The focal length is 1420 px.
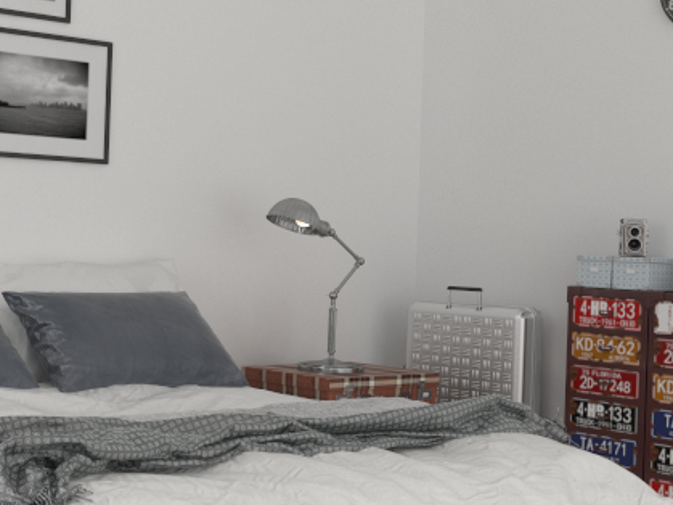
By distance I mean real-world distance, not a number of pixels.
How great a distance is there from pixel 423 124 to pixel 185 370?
93.1 inches

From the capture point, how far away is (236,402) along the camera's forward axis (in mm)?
4515

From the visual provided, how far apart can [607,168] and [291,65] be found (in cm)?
143

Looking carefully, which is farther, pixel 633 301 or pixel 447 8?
pixel 447 8

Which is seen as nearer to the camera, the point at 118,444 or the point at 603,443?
the point at 118,444

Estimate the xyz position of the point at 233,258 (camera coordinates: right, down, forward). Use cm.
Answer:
(-44, 2, 612)

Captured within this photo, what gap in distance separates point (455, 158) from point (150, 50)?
67.8 inches

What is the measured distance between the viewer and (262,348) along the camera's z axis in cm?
626

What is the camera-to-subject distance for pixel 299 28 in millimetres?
6358

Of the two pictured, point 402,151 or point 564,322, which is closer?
point 564,322

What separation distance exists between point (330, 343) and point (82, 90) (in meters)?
1.44

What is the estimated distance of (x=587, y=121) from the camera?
6.30 metres

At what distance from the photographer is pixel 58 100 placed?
5437mm

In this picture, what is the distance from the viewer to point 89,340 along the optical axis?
15.8 feet

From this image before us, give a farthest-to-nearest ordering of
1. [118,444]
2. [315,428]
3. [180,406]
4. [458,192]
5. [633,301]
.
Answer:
1. [458,192]
2. [633,301]
3. [180,406]
4. [315,428]
5. [118,444]

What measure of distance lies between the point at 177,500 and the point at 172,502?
15 mm

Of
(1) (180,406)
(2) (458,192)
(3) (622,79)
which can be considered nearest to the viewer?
(1) (180,406)

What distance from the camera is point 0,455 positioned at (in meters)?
3.11

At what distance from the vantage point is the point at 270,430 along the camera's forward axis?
3779mm

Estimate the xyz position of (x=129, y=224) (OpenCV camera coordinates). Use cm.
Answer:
(-84, -11, 571)

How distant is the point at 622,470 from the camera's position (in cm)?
416

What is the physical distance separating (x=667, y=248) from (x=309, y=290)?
1544 mm

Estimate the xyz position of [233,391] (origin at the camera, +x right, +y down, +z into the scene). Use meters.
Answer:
(-0.34, 0.46, 4.75)
